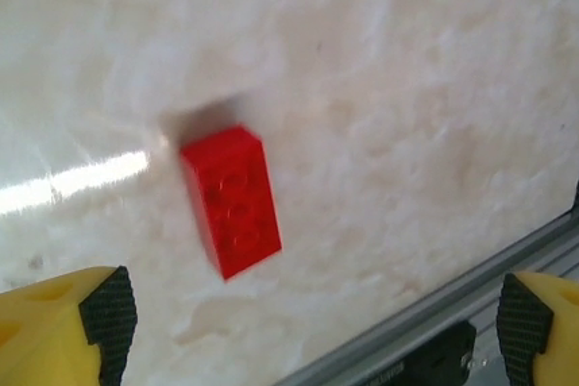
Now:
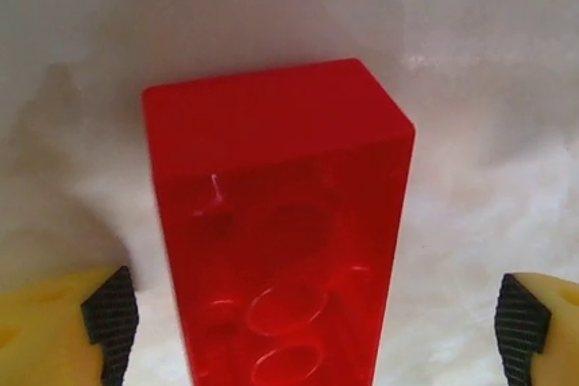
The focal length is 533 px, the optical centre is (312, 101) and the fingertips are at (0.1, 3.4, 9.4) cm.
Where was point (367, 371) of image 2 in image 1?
[276, 235]
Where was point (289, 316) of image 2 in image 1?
[239, 216]
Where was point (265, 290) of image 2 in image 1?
[231, 207]
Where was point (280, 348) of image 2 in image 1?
[241, 233]
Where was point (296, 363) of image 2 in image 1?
[248, 239]
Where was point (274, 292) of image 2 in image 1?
[232, 207]
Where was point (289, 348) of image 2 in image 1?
[244, 233]
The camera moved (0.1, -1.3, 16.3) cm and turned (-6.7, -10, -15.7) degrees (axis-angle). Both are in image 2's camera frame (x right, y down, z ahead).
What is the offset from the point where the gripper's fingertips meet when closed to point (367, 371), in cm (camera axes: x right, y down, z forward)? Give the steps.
Match in image 1: (276, 235)
Lens distortion: small
With the camera's turn undone = (276, 235) rotated by (6.7, 10, 15.7) degrees = (342, 169)
Parallax in y = 169 - 371 = -202 px
Pixels from centre = 169 - 101 = 68 px
Depth = (focal length * move down - pixels from centre * move ahead) / parallax = (533 * (-1.3) - 68 * 16.3) / (-202) = (-692.9 - 1108.4) / (-202) = -1801.3 / (-202) = 8.9 cm
Right of the camera = (x - centre x) * depth / focal length = (367 - 312) * 8.9 / 533 = 0.9 cm
Down from the camera = (y - centre y) * depth / focal length = (371 - 101) * 8.9 / 533 = 4.5 cm
Offset = (right, down, depth) - fingertips = (0.9, 4.5, 8.9) - (0.1, 3.4, 9.4) = (0.8, 1.1, -0.5) cm
Between the fingers? yes
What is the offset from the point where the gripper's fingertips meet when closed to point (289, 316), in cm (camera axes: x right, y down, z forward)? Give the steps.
Match in image 1: (239, 216)
Lens distortion: small
With the camera's turn undone = (239, 216) rotated by (6.7, 10, 15.7) degrees = (313, 141)
Parallax in y = 141 - 316 = -175 px
Pixels from centre = 141 - 101 = 40 px
Depth = (focal length * move down - pixels from centre * move ahead) / parallax = (533 * (-1.3) - 40 * 16.3) / (-175) = (-692.9 - 652) / (-175) = -1344.9 / (-175) = 7.7 cm
Right of the camera = (x - centre x) * depth / focal length = (289 - 312) * 7.7 / 533 = -0.3 cm
Down from the camera = (y - centre y) * depth / focal length = (316 - 101) * 7.7 / 533 = 3.1 cm
Offset = (right, down, depth) - fingertips = (-0.3, 3.1, 7.7) - (0.1, 3.4, 9.4) = (-0.4, -0.3, -1.7) cm
Between the fingers? maybe
